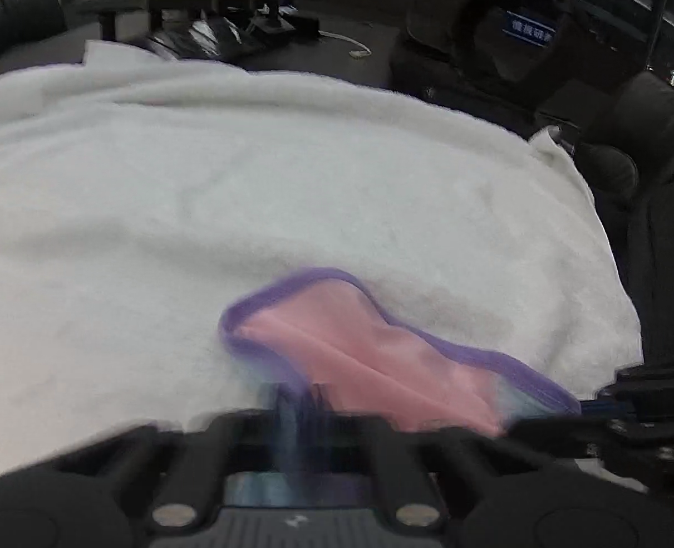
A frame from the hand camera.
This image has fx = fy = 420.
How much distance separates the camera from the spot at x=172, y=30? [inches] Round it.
22 in
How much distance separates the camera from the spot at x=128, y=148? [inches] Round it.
12 in
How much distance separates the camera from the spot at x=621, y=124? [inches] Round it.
35 in
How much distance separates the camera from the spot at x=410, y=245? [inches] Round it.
11 in
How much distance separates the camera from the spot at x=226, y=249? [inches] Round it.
9 in
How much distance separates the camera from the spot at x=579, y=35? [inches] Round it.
15 in
